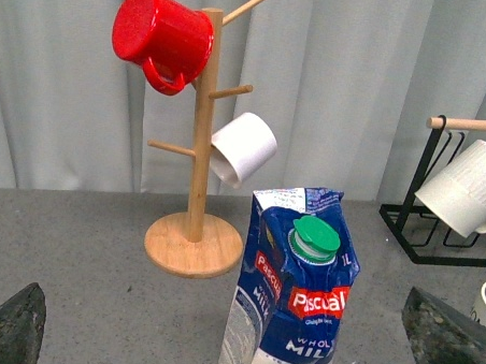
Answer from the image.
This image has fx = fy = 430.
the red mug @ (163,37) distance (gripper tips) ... 12.8 inches
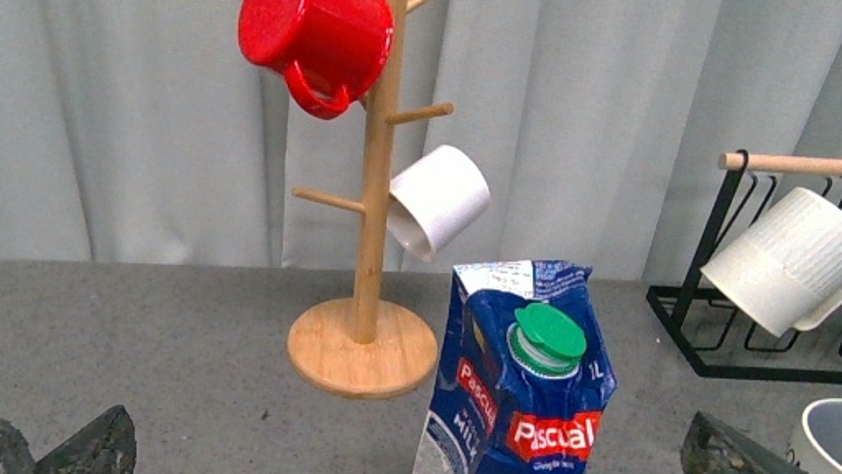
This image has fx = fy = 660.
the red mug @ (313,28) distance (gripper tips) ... 12.7 inches
